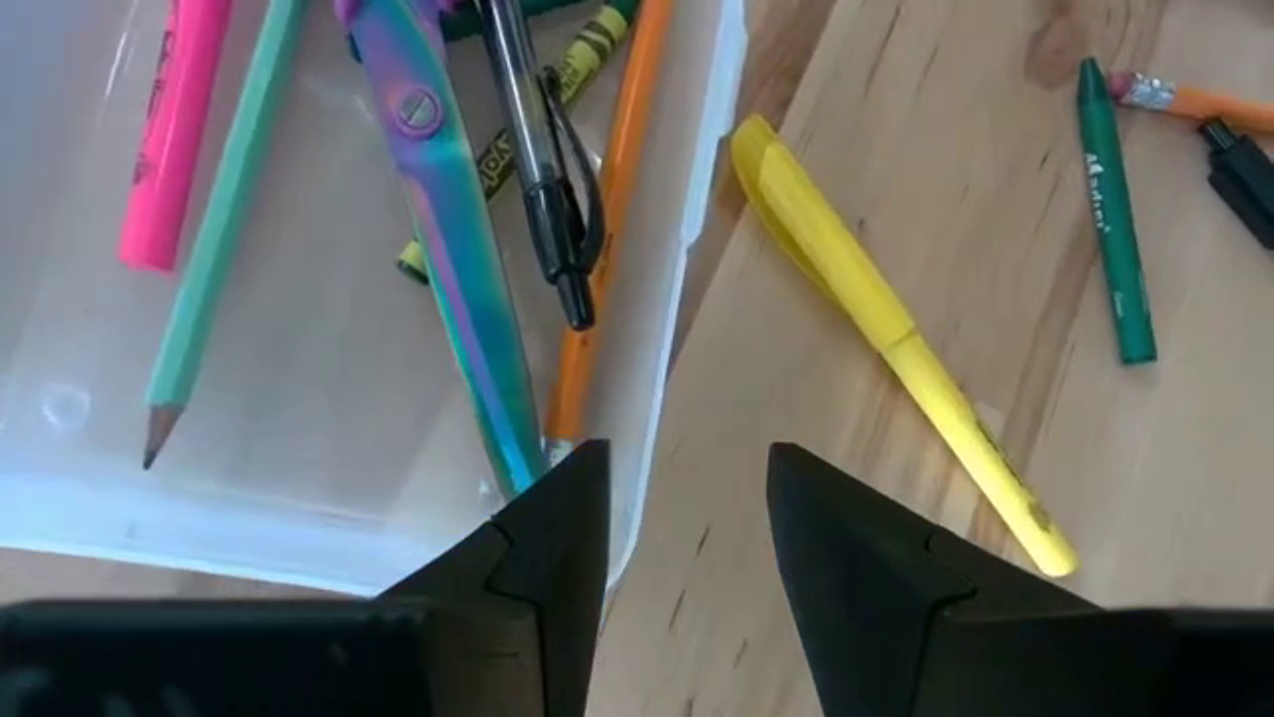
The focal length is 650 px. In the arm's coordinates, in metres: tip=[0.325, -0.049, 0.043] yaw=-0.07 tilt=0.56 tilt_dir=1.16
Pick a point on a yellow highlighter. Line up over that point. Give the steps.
Yellow highlighter: pixel (803, 222)
Spot straight below the gripper: (650, 478)
Offset right in the picture ≈ 0.034 m
Offset up in the picture ≈ 0.060 m
Picture right, in the arm's axes = (cos(yaw), sin(yaw)) = (cos(-0.07), sin(-0.07)) = (0.998, -0.070)
Picture up, in the arm's axes = (-sin(yaw), cos(yaw)) = (0.070, 0.998)
Move = offset right * picture right + offset up * picture up = 0.034 * (0.998, -0.070) + 0.060 * (0.070, 0.998) = (0.038, 0.057) m
Target = tip + move = (0.325, -0.049) + (0.038, 0.057) = (0.363, 0.008) m
Distance to move = sqrt(0.038^2 + 0.057^2) = 0.069 m
Lined up already (within 0.02 m)? 0.069 >= 0.02, so no
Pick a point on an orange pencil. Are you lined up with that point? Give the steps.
Orange pencil: pixel (564, 427)
Spot straight below the gripper: (650, 478)
Offset right in the picture ≈ -0.021 m
Offset up in the picture ≈ 0.012 m
Picture right, in the arm's axes = (cos(yaw), sin(yaw)) = (cos(-0.07), sin(-0.07)) = (0.998, -0.070)
Picture up, in the arm's axes = (-sin(yaw), cos(yaw)) = (0.070, 0.998)
Move = offset right * picture right + offset up * picture up = -0.021 * (0.998, -0.070) + 0.012 * (0.070, 0.998) = (-0.020, 0.013) m
Target = tip + move = (0.325, -0.049) + (-0.020, 0.013) = (0.305, -0.036) m
Distance to move = sqrt((-0.020)^2 + 0.013^2) = 0.024 m
Lined up (within 0.02 m)? 0.024 >= 0.02, so no
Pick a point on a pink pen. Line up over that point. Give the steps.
Pink pen: pixel (188, 38)
Spot straight below the gripper: (650, 478)
Offset right in the picture ≈ -0.100 m
Offset up in the picture ≈ 0.089 m
Picture right, in the arm's axes = (cos(yaw), sin(yaw)) = (cos(-0.07), sin(-0.07)) = (0.998, -0.070)
Picture up, in the arm's axes = (-sin(yaw), cos(yaw)) = (0.070, 0.998)
Move = offset right * picture right + offset up * picture up = -0.100 * (0.998, -0.070) + 0.089 * (0.070, 0.998) = (-0.094, 0.096) m
Target = tip + move = (0.325, -0.049) + (-0.094, 0.096) = (0.231, 0.047) m
Distance to move = sqrt((-0.094)^2 + 0.096^2) = 0.134 m
Lined up already (within 0.02 m)? 0.134 >= 0.02, so no
